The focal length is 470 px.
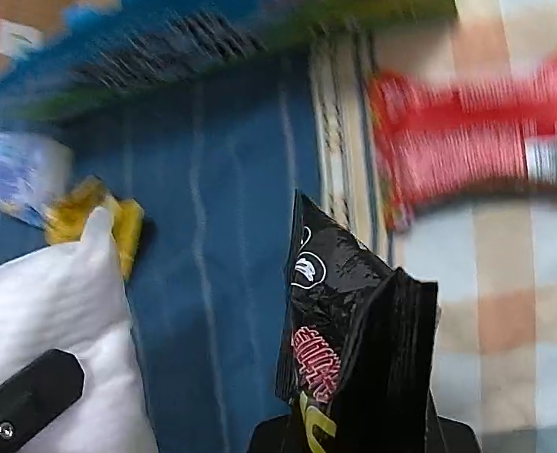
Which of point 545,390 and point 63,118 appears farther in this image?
point 63,118

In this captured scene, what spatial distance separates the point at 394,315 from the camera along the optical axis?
0.083 metres

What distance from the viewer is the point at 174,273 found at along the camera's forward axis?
37.3cm

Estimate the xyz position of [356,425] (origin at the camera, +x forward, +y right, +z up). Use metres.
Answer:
(0.083, 0.014, -0.037)

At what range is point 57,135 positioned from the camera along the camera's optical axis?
1.502ft

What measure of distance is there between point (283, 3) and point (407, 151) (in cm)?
11.6

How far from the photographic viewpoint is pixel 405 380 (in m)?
0.081

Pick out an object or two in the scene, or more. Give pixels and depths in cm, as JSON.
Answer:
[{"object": "black wipes packet", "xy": [366, 354], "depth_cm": 8.3}, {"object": "red snack pack", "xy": [481, 139], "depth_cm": 25.6}]

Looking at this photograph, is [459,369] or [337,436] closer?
[337,436]

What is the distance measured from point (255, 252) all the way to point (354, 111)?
0.393ft

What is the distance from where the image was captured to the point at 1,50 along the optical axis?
0.357 metres

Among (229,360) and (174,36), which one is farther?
(229,360)

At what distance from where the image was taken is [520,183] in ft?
0.823

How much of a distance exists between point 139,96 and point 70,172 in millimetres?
110

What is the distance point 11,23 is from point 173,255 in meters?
0.274

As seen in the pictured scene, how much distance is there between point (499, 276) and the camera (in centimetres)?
25.7

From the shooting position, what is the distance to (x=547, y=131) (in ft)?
0.787

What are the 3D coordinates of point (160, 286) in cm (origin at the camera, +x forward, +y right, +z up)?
(38.0, -9.8, -4.7)
